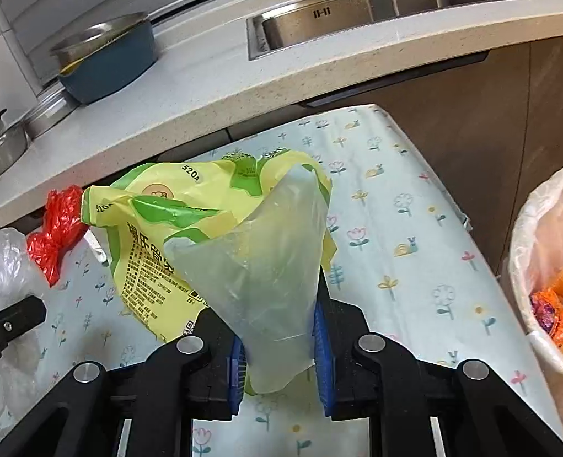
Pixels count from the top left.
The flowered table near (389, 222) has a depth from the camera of 10.7 inches.
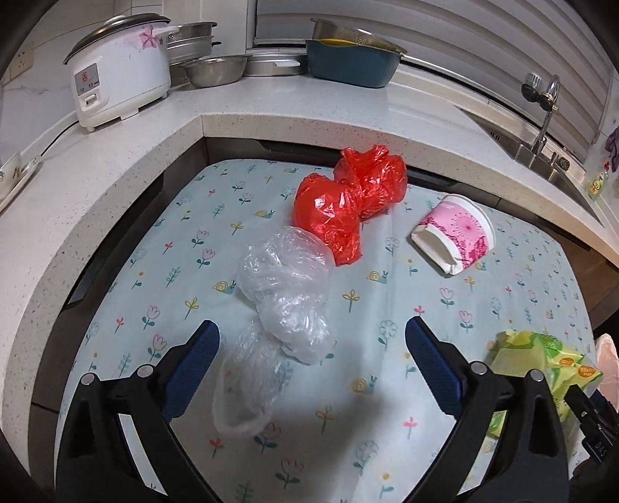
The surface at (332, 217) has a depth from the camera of 8.1 inches.
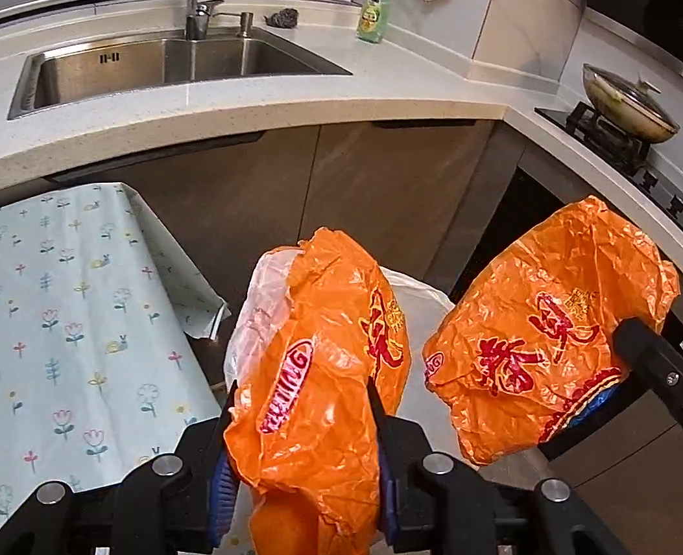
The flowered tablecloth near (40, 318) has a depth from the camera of 10.4 inches.
